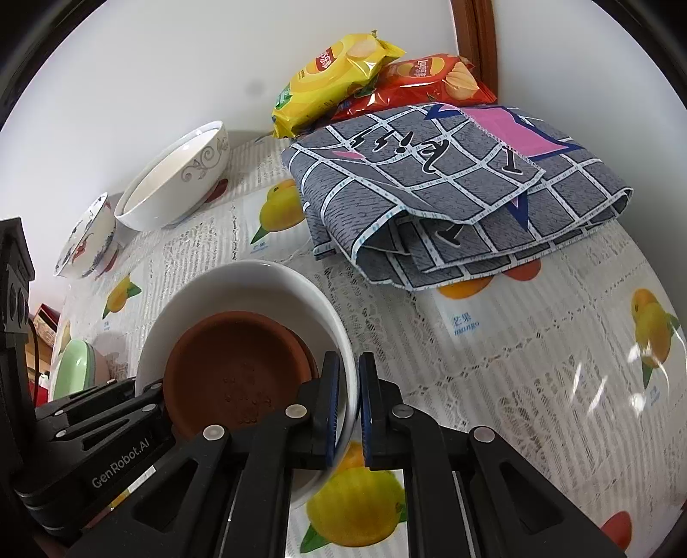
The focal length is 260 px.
Compute the depth of point 181,432 in camera coordinates. [m]
Answer: 0.090 m
From this vantage point, how far off is point 521,176, in m?
Answer: 0.154 m
How far from the camera would you say point 562,303 is, in m?
Answer: 0.134 m
In this picture, how far from the camera is point 439,341, in m?
Answer: 0.146 m
What's the z-distance of point 265,410 from the camera, in m?
Answer: 0.113 m
